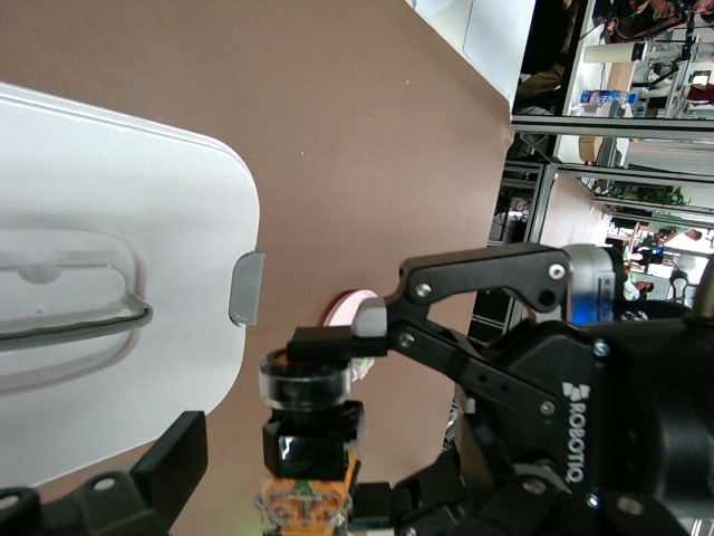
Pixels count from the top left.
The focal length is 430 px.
> Camera distance of the surface at (604, 494)? Report lengths in cm. No need to be exact.
10 cm
> From this vantage point, how far off is the surface at (606, 299)? Report lengths in cm. No need to be exact.
19 cm
> Tell me the distance between the camera and the switch at (312, 430). Report lengths in cm. No need to be exact.
17 cm
> At what distance from the camera does the surface at (79, 34) appear? Report lengths in cm. No need to be exact.
36 cm
